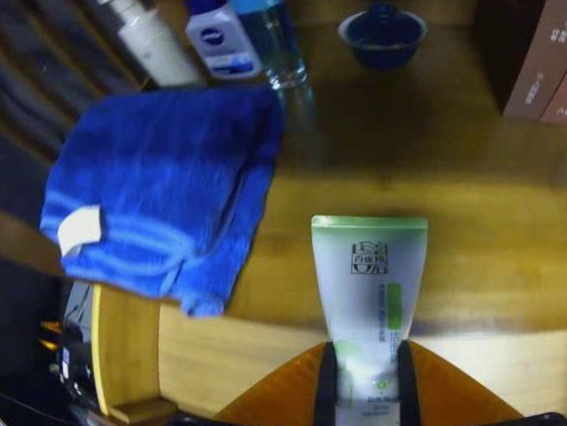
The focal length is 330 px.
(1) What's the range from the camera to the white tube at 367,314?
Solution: I'd estimate 13.0 centimetres.
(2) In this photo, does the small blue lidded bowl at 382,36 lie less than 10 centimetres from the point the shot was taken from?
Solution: no
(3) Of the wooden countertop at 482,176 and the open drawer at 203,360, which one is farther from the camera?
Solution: That's the open drawer.
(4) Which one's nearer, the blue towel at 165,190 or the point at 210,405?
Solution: Pretty sure it's the blue towel at 165,190.
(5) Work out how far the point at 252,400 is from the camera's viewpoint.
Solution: 8.8 centimetres, roughly.
